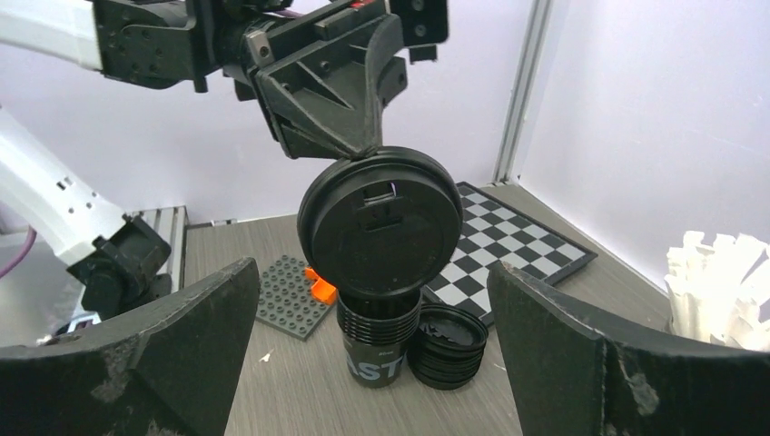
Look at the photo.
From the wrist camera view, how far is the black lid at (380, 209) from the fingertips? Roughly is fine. I estimate 2 in.
